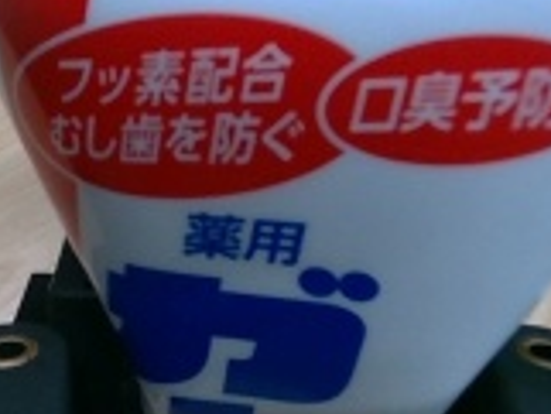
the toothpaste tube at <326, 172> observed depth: 5.2 centimeters
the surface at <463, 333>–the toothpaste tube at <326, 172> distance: 2.3 centimeters
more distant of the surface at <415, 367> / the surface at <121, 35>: the surface at <415, 367>
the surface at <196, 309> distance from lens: 6.4 centimeters
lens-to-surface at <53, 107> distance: 5.0 centimeters
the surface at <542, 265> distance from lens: 6.0 centimeters
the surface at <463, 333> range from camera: 6.6 centimeters
